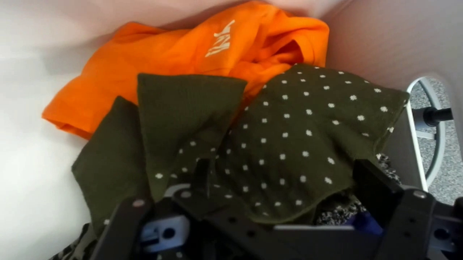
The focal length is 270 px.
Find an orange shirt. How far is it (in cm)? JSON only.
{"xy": [181, 54], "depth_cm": 19.7}
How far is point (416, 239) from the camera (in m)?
0.081
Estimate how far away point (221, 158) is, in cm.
18.9
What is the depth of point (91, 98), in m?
0.194
